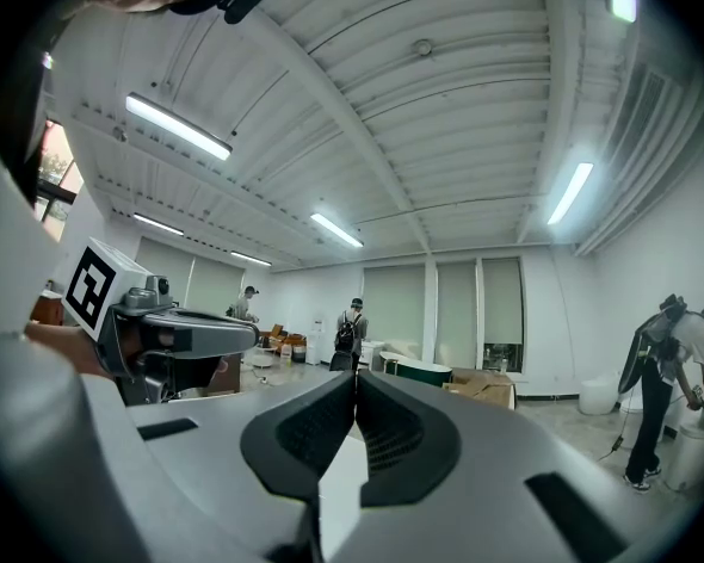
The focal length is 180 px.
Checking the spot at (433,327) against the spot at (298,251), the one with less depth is the spot at (433,327).
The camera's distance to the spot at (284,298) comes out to 5.66 m.
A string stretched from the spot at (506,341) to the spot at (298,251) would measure 5.08 m.
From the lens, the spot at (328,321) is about 4.56 m away.
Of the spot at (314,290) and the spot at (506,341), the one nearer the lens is the spot at (506,341).
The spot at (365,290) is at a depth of 4.30 m.
